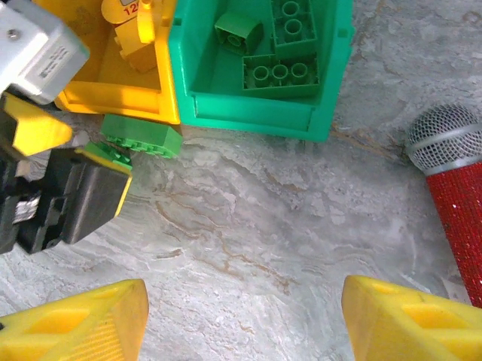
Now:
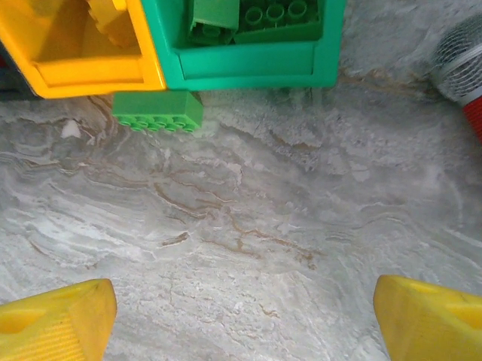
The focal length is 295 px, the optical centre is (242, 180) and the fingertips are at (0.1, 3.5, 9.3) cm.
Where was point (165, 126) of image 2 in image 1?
[161, 153]
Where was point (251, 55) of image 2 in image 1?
[257, 107]
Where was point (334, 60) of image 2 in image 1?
[327, 123]
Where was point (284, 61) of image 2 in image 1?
[284, 118]
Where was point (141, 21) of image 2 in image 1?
[165, 61]
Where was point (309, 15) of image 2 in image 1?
[309, 76]
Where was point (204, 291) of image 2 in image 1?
[190, 303]
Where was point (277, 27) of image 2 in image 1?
[281, 85]
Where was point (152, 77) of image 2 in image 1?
[167, 110]
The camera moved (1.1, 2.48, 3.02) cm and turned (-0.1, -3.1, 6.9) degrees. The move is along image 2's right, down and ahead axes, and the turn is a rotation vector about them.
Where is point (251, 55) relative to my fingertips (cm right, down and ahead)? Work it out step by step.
In image 1: (257, 107)
Lens distortion: small
With the camera's turn undone = (257, 107) rotated by (0.1, 3.1, -6.9) degrees = (264, 104)
Disparity in y = 104 − 55 = 49 px
Pixels from centre = 104 − 180 = -76 px
Depth = (focal length × move down − pixels from centre × move ahead) / disparity = (295 × 2.48 − (-76) × 3.02) / 49 = (731.6 − (-229.52)) / 49 = 961.12 / 49 = 19.6 cm
Right of the camera = (x − centre x) × depth / focal length = (251 − 242) × 19.6 / 295 = 0.6 cm
Down from the camera = (y − centre y) × depth / focal length = (55 − 180) × 19.6 / 295 = -8.3 cm
Offset = (right, down, depth) − fingertips = (0.6, -8.3, 19.6) − (0.1, 3.5, 9.3) = (0.5, -11.8, 10.3) cm
Between the fingers? no
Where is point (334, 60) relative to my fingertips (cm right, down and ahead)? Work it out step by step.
In image 1: (327, 123)
Lens distortion: small
With the camera's turn undone = (327, 123) rotated by (0.1, 3.1, -6.9) degrees = (337, 111)
Disparity in y = 111 − 60 = 51 px
Pixels from centre = 111 − 180 = -69 px
Depth = (focal length × move down − pixels from centre × move ahead) / disparity = (295 × 2.48 − (-69) × 3.02) / 51 = (731.6 − (-208.38)) / 51 = 939.98 / 51 = 18.4 cm
Right of the camera = (x − centre x) × depth / focal length = (334 − 242) × 18.4 / 295 = 5.7 cm
Down from the camera = (y − centre y) × depth / focal length = (60 − 180) × 18.4 / 295 = -7.5 cm
Offset = (right, down, depth) − fingertips = (5.7, -7.5, 18.4) − (0.1, 3.5, 9.3) = (5.6, -11.0, 9.1) cm
Between the fingers? no
